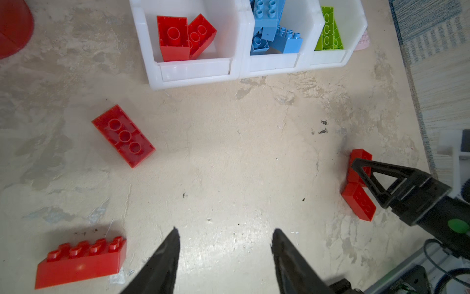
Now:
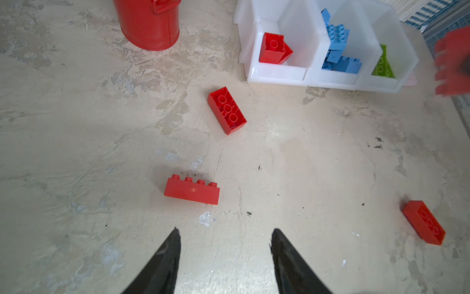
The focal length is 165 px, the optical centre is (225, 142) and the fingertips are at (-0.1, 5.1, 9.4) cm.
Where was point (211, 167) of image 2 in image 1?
[118, 213]
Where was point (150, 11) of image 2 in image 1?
out of view
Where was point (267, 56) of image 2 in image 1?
[168, 53]
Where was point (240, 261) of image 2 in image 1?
out of view
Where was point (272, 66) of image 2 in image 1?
[181, 64]
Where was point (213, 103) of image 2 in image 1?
[102, 133]
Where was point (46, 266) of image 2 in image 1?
out of view
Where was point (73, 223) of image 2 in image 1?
out of view
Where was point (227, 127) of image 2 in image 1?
[129, 161]
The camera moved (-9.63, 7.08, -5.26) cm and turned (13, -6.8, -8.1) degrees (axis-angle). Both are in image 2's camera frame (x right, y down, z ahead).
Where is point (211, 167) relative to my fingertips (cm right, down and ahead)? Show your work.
In image 1: (118, 213)
Lens distortion: small
With the camera's turn undone = (118, 213) rotated by (-13, 6.8, 8.1) degrees = (122, 239)
Shift in x = 122 - 211 = -89 px
Pixels from centre = 122 - 225 = -103 px
Depth = (focal length × move right - pixels from centre × move ahead) / shift = (165 × (-9.63) - (-103) × (-5.26)) / (-89) = (-1588.95 - 541.78) / (-89) = -2130.73 / (-89) = 23.9 cm
Right of the camera ≈ -2.1 cm
Down from the camera ≈ 3.4 cm
From the fingertips = (right, down, depth) - fingertips = (-2.1, 3.4, 23.9) - (-0.1, 5.1, 9.4) = (-2.0, -1.7, 14.5) cm
Between the fingers? no
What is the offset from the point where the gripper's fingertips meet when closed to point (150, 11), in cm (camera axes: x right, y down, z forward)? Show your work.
In image 1: out of view, so can't triangulate
Estimated depth ≈ 21.4 cm
Right of the camera ≈ -9.8 cm
Down from the camera ≈ -15.9 cm
From the fingertips = (right, down, depth) - fingertips = (-9.8, -15.9, 21.4) - (-0.1, 5.1, 9.4) = (-9.7, -21.0, 12.0) cm
Between the fingers? no
